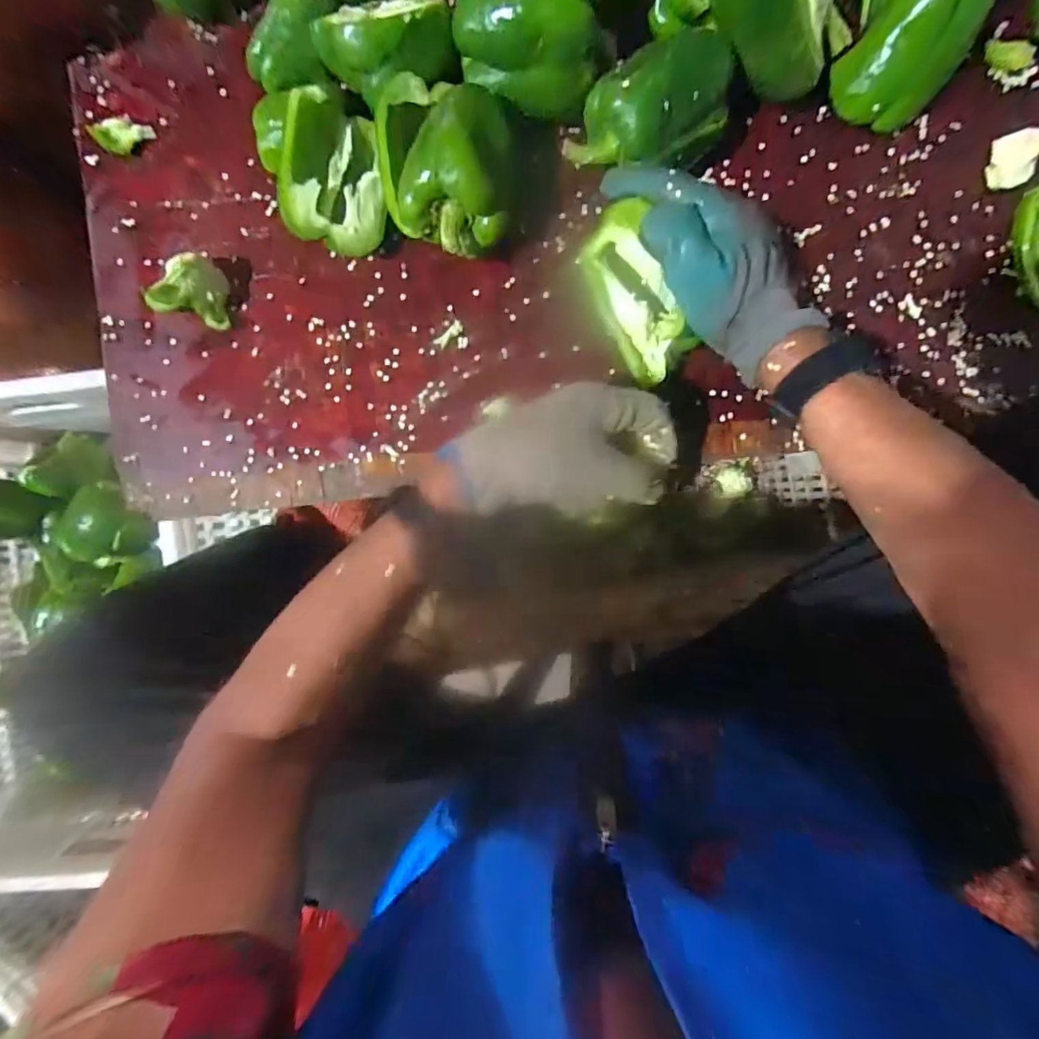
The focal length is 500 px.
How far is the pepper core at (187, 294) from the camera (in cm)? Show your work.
Opposite edges: (142, 294), (230, 294)
Physical size: about 6.7 cm
Size in the image = 230 - 142 = 88 px
Depth = focal length * physical size / size in the image = 500 * 6.7 / 88 = 38.1 cm
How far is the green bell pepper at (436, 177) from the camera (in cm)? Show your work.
Opposite edges: (444, 82), (445, 252)
Physical size: about 12.0 cm
Size in the image = sqrt((445 - 444)^2 + (252 - 82)^2) = 170 px
Depth = focal length * physical size / size in the image = 500 * 12.0 / 170 = 35.3 cm
